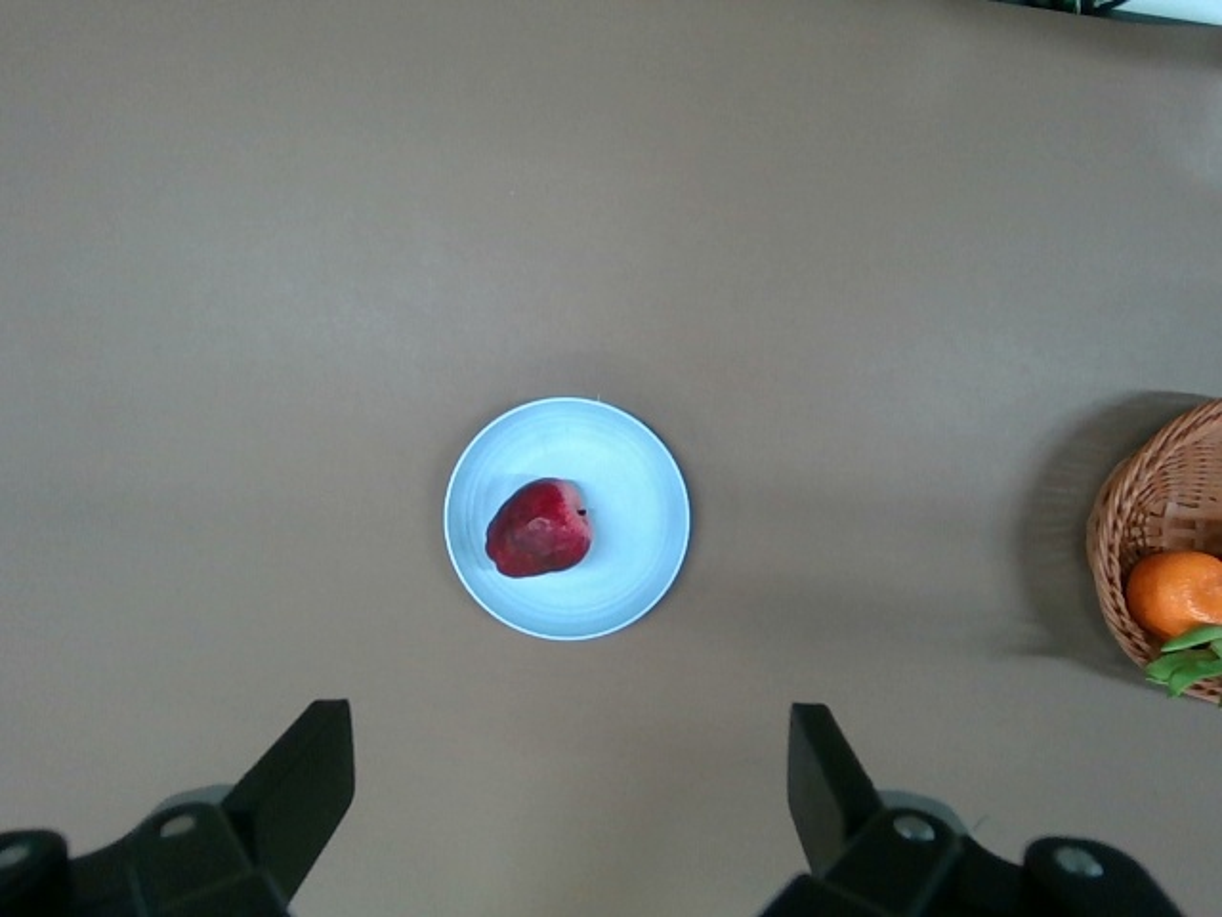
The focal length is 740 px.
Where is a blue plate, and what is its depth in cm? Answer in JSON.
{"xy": [579, 440], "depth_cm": 60.9}
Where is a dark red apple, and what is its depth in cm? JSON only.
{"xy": [541, 533], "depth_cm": 55.8}
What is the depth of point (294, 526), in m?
0.624
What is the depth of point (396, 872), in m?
0.656
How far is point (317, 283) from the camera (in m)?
0.605
